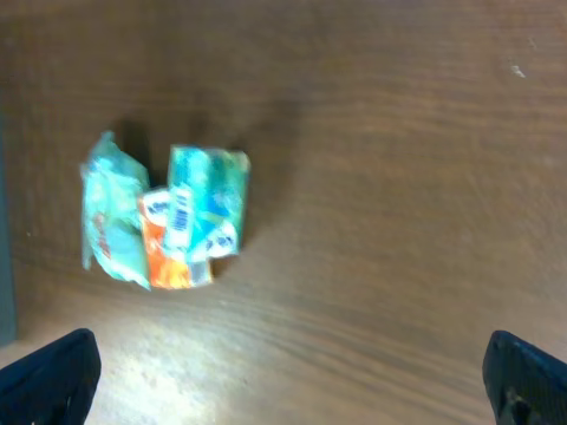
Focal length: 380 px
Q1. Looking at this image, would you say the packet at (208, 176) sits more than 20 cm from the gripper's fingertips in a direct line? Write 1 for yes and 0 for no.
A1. 0

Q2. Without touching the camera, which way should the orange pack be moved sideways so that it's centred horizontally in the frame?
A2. right

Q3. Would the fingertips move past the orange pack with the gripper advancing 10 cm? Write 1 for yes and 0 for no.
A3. 0

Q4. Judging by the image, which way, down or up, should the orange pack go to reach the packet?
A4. up

